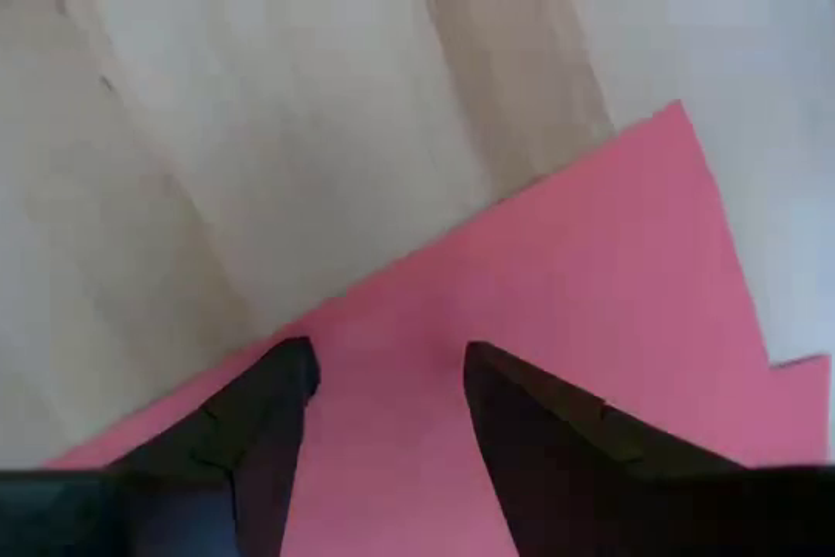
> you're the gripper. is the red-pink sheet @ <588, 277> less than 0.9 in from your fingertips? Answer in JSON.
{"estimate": false}
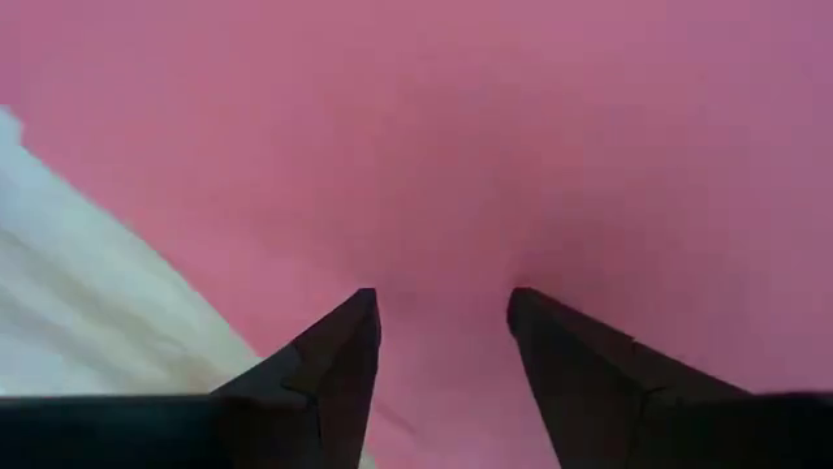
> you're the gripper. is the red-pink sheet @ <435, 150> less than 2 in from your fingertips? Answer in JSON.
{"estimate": true}
